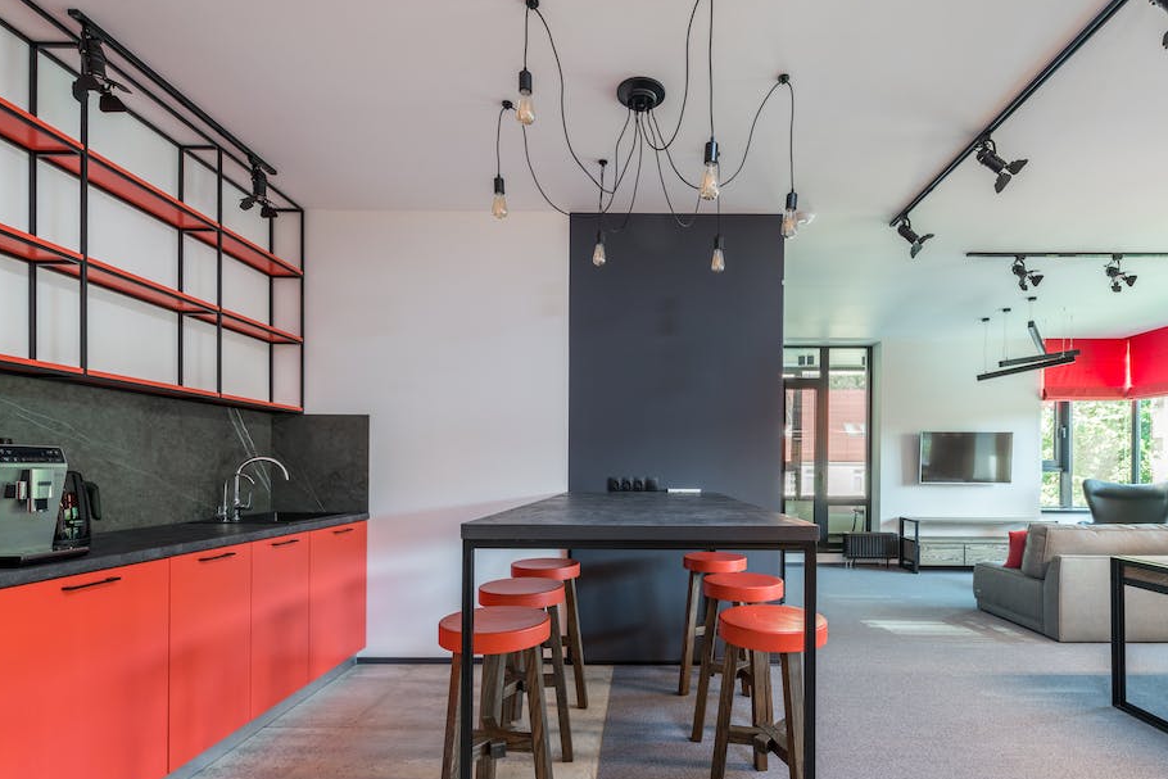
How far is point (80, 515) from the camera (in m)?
1.823
